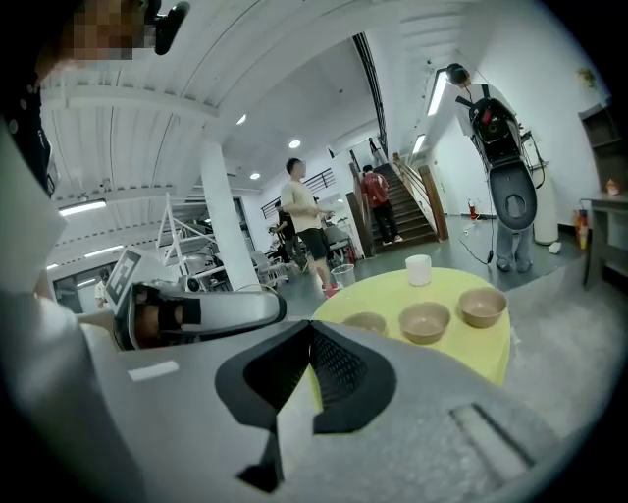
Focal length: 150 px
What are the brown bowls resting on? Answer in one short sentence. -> The brown bowls are on the yellow table.
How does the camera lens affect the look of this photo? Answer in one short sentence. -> The wide fisheye lens bends straight lines and leaves the corners dark.
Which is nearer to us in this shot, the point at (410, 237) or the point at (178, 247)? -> the point at (178, 247)
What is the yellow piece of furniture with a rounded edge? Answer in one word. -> Table
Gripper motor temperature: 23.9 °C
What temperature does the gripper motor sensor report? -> 23.9 °C
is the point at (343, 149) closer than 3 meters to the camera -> no
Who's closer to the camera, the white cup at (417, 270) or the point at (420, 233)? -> the white cup at (417, 270)
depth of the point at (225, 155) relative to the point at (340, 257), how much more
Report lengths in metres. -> 2.26 meters
